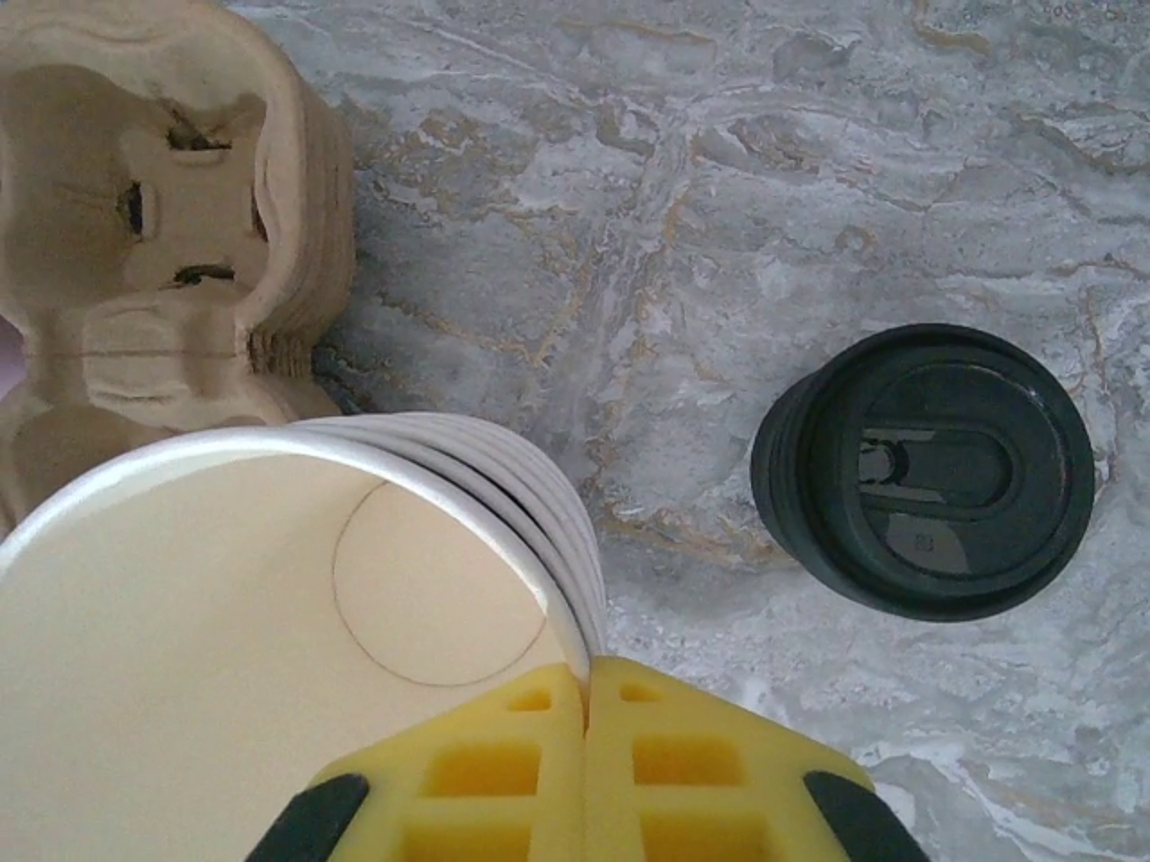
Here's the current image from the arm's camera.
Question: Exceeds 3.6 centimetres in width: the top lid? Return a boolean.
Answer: true

